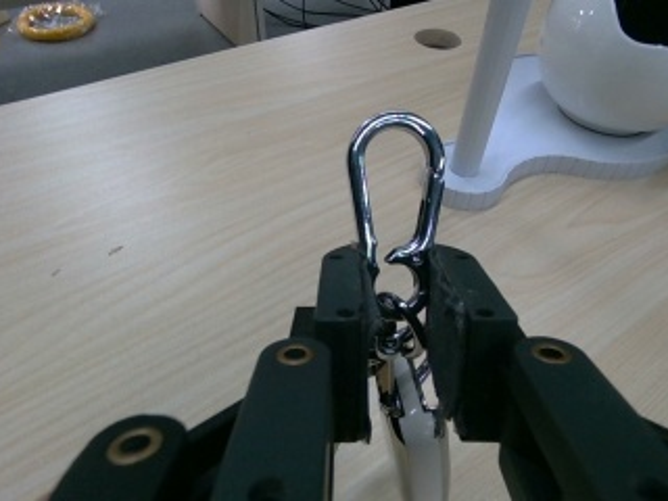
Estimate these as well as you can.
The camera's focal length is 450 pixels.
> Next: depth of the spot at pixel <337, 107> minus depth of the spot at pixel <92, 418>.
17.1 centimeters
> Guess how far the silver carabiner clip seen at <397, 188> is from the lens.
31.4 centimeters
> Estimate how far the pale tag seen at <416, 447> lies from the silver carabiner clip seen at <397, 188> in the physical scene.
23.3 centimeters
